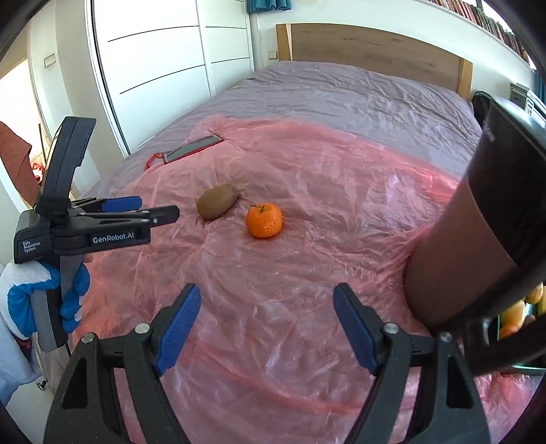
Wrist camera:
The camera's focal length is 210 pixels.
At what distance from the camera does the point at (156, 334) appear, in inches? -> It's about 2.7 in away.
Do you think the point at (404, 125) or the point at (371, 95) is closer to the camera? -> The point at (404, 125) is in front.
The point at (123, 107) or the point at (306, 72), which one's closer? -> Should be the point at (123, 107).
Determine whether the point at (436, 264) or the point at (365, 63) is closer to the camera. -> Closer: the point at (436, 264)
